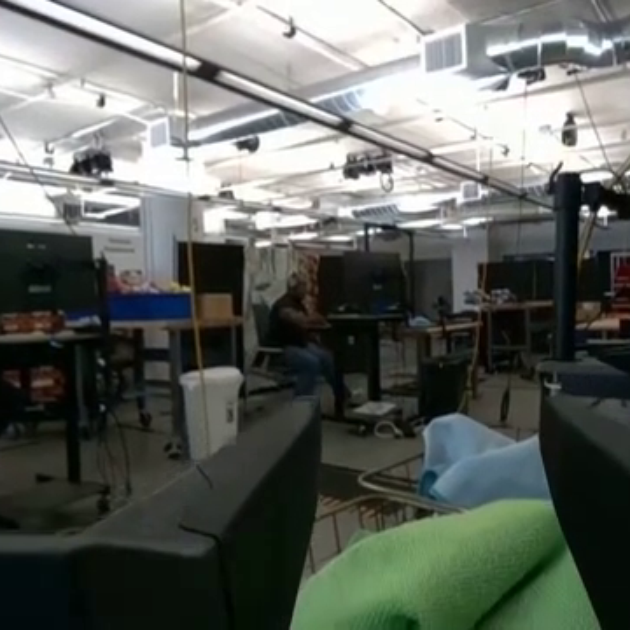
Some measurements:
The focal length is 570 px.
how far sideways is the blue towel located at [483, 469] from the tool tip
Give it in inches.
3.2in to the right
As the gripper's camera sees it, which way, up or down, to aim at the blue towel located at [483, 469]?
Down
How far away from the fingertips is the green towel located at [471, 569], in inches?
5.8in
Along the approach direction, how far must the gripper still advance to reach the blue towel located at [483, 469], in inches?
13.5in
